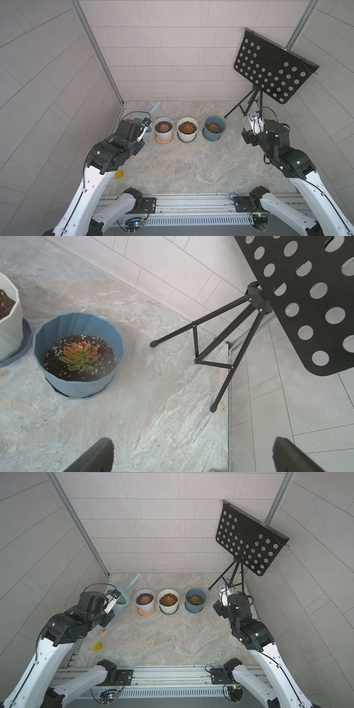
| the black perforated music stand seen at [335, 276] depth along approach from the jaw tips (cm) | 20 |
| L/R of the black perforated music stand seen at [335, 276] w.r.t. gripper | right |
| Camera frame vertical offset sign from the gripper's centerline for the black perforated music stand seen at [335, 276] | up |
